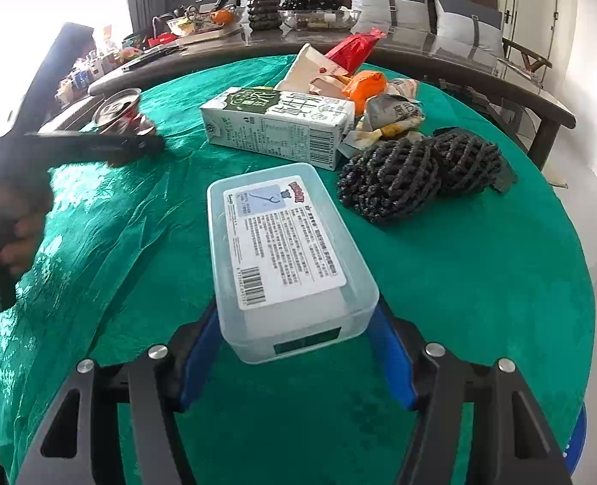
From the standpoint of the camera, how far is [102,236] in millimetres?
151

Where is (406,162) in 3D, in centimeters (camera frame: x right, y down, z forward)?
(5.9, -4.3, 13.0)

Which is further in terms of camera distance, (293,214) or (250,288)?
(293,214)

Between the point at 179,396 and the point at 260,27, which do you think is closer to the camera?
the point at 179,396

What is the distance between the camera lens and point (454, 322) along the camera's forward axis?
4.41 inches

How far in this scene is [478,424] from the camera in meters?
0.052

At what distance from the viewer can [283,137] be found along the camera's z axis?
17.8cm

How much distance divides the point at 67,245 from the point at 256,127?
17.8 centimetres

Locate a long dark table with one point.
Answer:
(445, 47)

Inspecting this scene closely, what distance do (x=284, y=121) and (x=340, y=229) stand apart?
0.333 feet

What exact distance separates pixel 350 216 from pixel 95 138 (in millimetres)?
171

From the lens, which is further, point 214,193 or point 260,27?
point 260,27

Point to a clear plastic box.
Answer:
(282, 244)

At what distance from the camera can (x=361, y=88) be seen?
0.626 ft

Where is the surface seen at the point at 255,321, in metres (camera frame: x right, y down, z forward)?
(-0.015, 0.027, 0.086)

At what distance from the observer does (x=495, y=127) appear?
0.252 m

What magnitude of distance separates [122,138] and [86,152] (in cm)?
3.1

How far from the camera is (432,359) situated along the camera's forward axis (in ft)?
0.219

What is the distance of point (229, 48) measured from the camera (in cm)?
41.5
